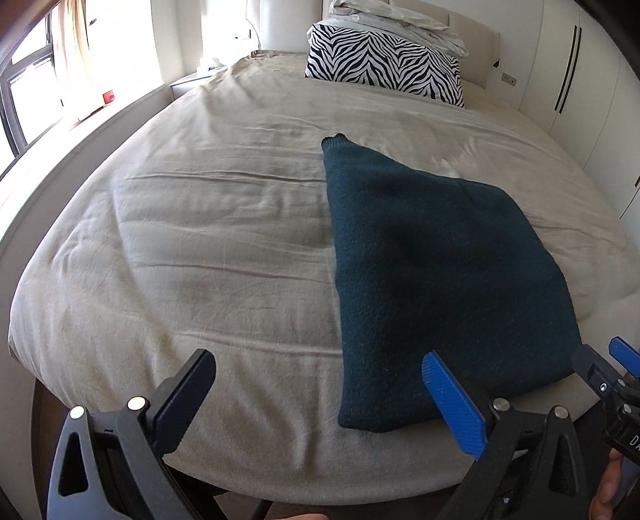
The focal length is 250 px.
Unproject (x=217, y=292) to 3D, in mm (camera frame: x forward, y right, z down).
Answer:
(187, -81, 25)

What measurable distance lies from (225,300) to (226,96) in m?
0.579

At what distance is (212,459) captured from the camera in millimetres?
108

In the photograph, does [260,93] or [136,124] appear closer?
[260,93]

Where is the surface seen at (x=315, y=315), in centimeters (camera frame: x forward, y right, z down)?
(18.0, -0.4, 4.0)

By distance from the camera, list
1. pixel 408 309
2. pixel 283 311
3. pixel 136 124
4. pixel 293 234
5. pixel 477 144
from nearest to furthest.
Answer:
pixel 408 309, pixel 283 311, pixel 293 234, pixel 477 144, pixel 136 124

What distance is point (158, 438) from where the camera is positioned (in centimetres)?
4.6

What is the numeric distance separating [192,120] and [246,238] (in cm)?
38.2

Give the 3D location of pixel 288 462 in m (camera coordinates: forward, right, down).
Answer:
(0.113, -0.019, 0.119)

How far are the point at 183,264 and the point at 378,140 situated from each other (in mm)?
324

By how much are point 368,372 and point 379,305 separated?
0.039 metres

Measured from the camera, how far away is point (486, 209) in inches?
8.45

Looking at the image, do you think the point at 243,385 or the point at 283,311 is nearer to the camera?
the point at 243,385

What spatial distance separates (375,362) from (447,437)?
83mm

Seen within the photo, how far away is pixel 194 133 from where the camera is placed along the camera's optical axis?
0.368m

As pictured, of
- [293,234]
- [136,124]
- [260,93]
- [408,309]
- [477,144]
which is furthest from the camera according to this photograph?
[136,124]

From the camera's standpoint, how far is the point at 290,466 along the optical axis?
0.112 m

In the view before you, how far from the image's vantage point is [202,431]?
11.9 centimetres

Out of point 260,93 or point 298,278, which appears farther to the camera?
point 260,93

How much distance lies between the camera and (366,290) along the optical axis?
0.487 feet

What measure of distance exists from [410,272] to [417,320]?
33 millimetres

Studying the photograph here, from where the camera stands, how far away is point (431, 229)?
183 millimetres

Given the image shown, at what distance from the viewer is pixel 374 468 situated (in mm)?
111
